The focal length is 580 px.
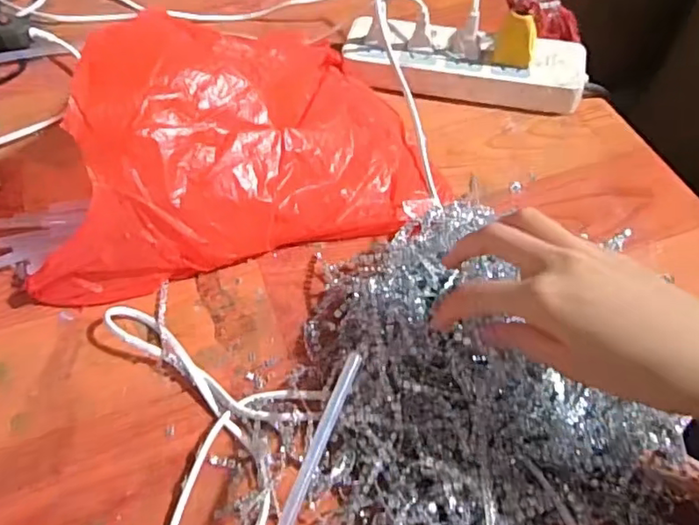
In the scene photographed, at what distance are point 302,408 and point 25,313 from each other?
0.219 metres

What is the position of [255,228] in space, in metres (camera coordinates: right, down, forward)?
(-0.067, -0.025, 0.418)

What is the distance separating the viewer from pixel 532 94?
0.529 m

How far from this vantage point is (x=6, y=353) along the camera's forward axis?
0.398 metres

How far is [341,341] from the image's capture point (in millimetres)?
392

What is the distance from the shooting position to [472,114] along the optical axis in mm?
550

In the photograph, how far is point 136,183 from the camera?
379mm

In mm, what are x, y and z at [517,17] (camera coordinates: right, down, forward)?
(147, -214, 505)

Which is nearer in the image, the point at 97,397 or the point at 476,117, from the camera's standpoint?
the point at 97,397

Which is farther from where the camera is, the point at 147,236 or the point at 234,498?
the point at 147,236

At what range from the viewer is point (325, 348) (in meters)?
0.389

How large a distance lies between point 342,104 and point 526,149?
0.552 feet

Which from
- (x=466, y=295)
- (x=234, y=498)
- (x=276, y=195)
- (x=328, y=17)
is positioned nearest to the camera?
(x=466, y=295)

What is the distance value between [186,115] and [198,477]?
0.765 ft

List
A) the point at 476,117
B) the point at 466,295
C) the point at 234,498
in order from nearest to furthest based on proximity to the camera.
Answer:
the point at 466,295 < the point at 234,498 < the point at 476,117

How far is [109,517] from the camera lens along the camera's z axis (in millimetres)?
332

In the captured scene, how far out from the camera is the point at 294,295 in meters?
0.423

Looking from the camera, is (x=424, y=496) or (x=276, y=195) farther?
(x=276, y=195)

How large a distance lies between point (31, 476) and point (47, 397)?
50 millimetres

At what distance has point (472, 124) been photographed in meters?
0.540

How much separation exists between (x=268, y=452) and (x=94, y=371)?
0.442 feet

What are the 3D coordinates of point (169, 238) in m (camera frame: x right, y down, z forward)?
(-0.124, -0.016, 0.400)

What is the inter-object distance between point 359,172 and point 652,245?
0.764ft
